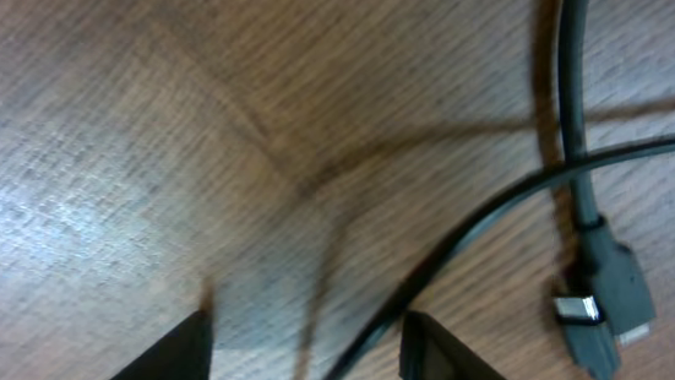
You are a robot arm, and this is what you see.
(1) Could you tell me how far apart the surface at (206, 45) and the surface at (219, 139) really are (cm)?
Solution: Somewhere around 1.8 centimeters.
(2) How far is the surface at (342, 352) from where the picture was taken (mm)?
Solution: 104 millimeters, roughly.
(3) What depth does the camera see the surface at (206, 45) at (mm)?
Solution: 73 millimeters from the camera.
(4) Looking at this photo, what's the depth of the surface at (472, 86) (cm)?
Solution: Depth: 8.2 centimeters.
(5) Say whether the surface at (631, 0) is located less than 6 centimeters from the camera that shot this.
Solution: no
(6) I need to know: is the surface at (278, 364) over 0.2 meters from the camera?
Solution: no
